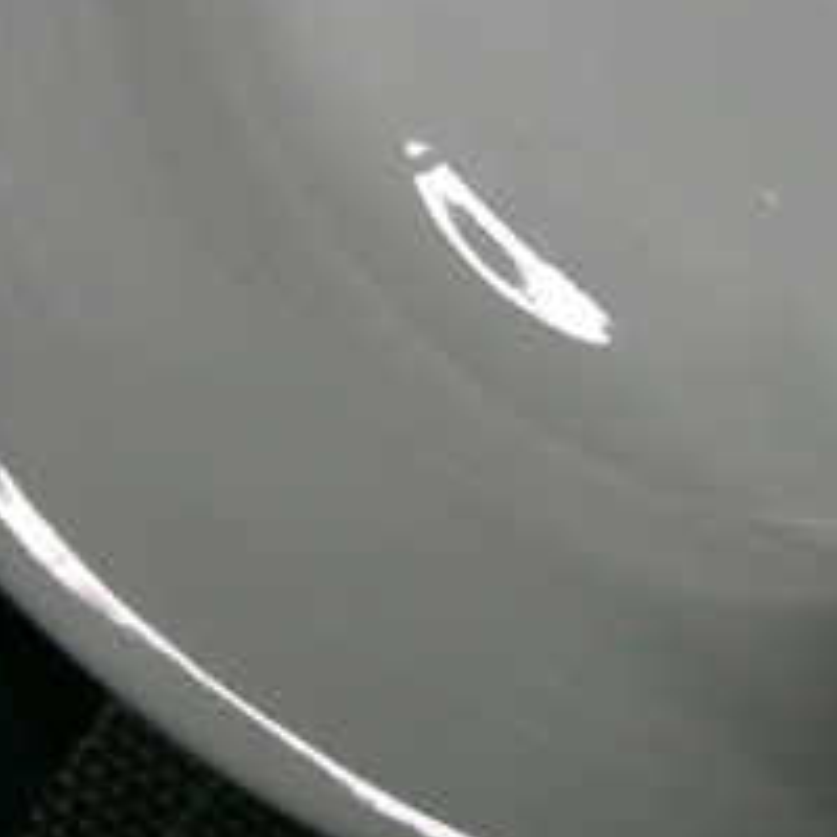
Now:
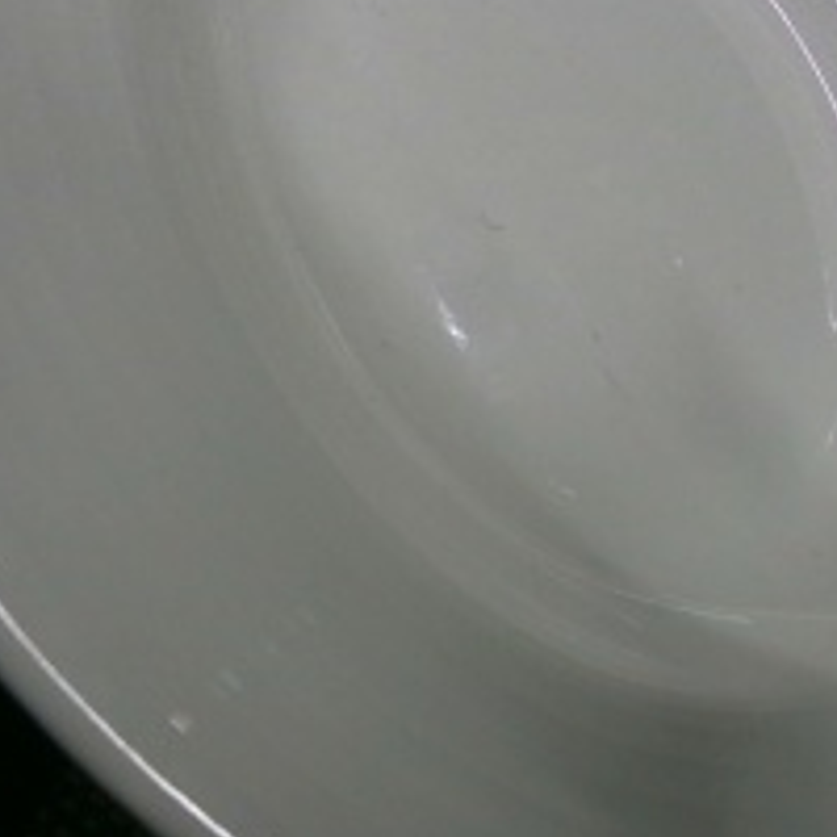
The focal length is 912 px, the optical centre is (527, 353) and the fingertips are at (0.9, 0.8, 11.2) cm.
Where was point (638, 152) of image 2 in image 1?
[671, 47]
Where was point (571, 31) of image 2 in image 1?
out of view
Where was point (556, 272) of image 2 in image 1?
[591, 181]
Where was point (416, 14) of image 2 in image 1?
out of view
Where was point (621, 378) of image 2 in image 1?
[672, 286]
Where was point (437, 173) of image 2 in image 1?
[454, 95]
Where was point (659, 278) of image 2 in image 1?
[705, 176]
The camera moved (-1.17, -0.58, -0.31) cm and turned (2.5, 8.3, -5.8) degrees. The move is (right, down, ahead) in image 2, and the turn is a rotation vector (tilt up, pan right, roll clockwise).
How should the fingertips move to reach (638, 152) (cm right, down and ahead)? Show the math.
In image 1: (671, 47)
Lens distortion: small
Without the rotation = (671, 47) rotated by (-2.5, -8.3, 5.8) degrees = (564, 104)
Parallax in x = 564 − 638 = -74 px
Pixels from centre = 564 − 527 = 37 px
Depth = (focal length × move right − pixels from centre × move ahead) / parallax = (912 × (-1.17) − 37 × (-0.31)) / (-74) = (-1067.04 − (-11.47)) / (-74) = -1055.57 / (-74) = 14.3 cm
Right of the camera = (x − centre x) × depth / focal length = (638 − 527) × 14.3 / 912 = 1.7 cm
Down from the camera = (y − centre y) × depth / focal length = (152 − 353) × 14.3 / 912 = -3.2 cm
Offset = (right, down, depth) − fingertips = (1.7, -3.2, 14.3) − (0.9, 0.8, 11.2) = (0.8, -4.0, 3.1) cm
Would closing now pinch that exact spot? no
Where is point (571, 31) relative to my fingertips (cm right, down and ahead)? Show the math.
In image 1: out of view, so can't triangulate
Estimated depth ≈ 14.0 cm
Right of the camera = (x − centre x) × depth / focal length = (571 − 527) × 14.0 / 912 = 0.7 cm
Down from the camera = (y − centre y) × depth / focal length = (31 − 353) × 14.0 / 912 = -4.9 cm
Offset = (right, down, depth) − fingertips = (0.7, -4.9, 14.0) − (0.9, 0.8, 11.2) = (-0.2, -5.7, 2.8) cm
Would closing now pinch that exact spot? no
